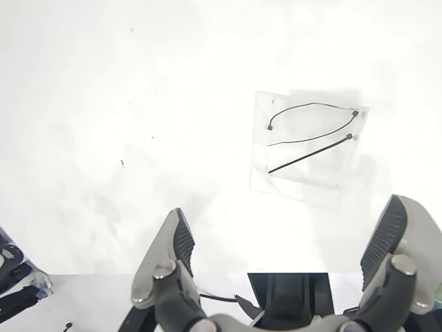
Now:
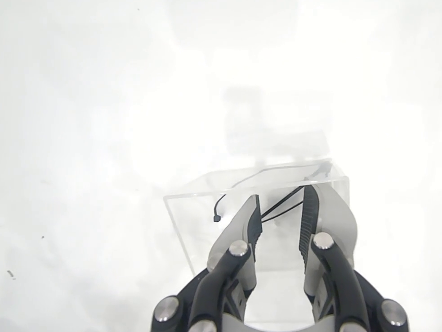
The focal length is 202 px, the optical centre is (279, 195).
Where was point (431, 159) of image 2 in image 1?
[441, 112]
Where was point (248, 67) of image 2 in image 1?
[324, 27]
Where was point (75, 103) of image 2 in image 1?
[201, 40]
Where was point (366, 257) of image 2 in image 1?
[376, 186]
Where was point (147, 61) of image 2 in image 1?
[257, 15]
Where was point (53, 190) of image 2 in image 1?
[170, 102]
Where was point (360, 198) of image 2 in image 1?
[381, 137]
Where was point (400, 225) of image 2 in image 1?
[407, 162]
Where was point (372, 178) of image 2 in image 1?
[394, 122]
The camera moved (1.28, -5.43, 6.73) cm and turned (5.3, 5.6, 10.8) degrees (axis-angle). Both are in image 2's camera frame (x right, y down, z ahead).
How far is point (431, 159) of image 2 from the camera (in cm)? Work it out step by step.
Match in image 1: (441, 112)
Lens distortion: small
Without the rotation = (441, 112) rotated by (-5.3, -5.6, -10.8) degrees = (391, 114)
Shift in y = 114 − 159 = -45 px
Pixels from centre = 114 − 195 = -81 px
Depth = (focal length × move down − pixels from centre × move ahead) ÷ shift = (202 × (-5.43) − (-81) × 6.73) ÷ (-45) = (-1096.86 − (-545.13)) ÷ (-45) = -551.73 ÷ (-45) = 12.3 cm
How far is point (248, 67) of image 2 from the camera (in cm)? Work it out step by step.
Match in image 1: (324, 27)
Lens distortion: small
Without the rotation = (324, 27) rotated by (-5.3, -5.6, -10.8) degrees = (273, 55)
Shift in x = 273 − 248 = 25 px
Pixels from centre = 273 − 279 = -6 px
Depth = (focal length × move right − pixels from centre × move ahead) ÷ shift = (202 × 1.28 − (-6) × 6.73) ÷ 25 = (258.56 − (-40.38)) ÷ 25 = 298.94 ÷ 25 = 12.0 cm
